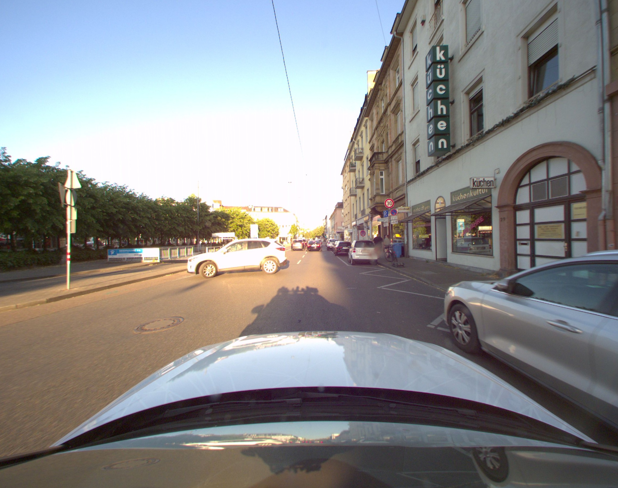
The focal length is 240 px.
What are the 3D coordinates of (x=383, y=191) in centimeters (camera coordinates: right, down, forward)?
(676, -467, 2160)

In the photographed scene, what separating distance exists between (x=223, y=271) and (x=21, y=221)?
584 inches

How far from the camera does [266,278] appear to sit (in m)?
10.1

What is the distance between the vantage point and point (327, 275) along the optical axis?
1083 cm

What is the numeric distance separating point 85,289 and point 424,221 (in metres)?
17.3

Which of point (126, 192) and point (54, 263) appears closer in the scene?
point (54, 263)

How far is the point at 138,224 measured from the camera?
26.7 m

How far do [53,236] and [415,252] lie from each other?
26524 millimetres

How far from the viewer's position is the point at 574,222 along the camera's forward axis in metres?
6.13

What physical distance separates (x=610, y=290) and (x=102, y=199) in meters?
30.9

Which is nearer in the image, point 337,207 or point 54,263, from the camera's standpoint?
point 54,263

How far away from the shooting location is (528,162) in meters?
7.16

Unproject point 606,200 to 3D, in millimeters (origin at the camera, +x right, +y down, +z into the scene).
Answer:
(6513, -926, 5126)

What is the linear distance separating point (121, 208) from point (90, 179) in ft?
18.1

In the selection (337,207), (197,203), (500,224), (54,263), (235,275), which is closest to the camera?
(500,224)

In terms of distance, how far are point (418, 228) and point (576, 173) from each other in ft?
32.6

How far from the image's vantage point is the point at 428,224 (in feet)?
45.5

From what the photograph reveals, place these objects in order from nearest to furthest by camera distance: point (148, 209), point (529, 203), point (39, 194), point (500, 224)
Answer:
point (529, 203)
point (500, 224)
point (39, 194)
point (148, 209)

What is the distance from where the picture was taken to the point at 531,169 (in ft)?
23.8

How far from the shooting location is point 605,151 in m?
5.10

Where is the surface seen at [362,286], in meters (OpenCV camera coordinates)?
(1.78, 1.39, 8.02)

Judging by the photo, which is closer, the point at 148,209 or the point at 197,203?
the point at 148,209

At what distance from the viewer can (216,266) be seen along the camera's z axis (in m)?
10.9
